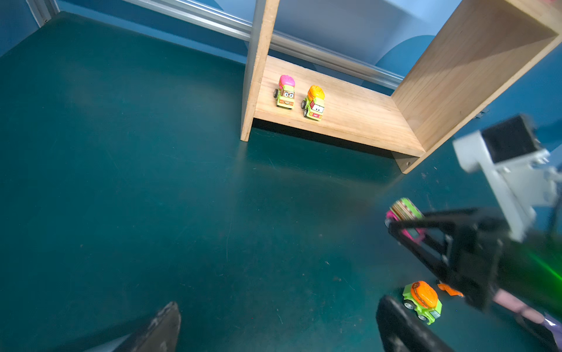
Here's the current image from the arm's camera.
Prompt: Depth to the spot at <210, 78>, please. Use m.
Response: 0.423 m.

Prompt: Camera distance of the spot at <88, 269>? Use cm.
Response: 19.3 cm.

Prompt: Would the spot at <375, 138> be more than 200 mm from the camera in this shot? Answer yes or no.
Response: Yes.

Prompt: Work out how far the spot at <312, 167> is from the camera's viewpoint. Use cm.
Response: 37.3 cm.

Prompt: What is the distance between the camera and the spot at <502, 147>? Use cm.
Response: 15.5 cm.

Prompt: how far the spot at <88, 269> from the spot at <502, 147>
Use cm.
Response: 38.0 cm.

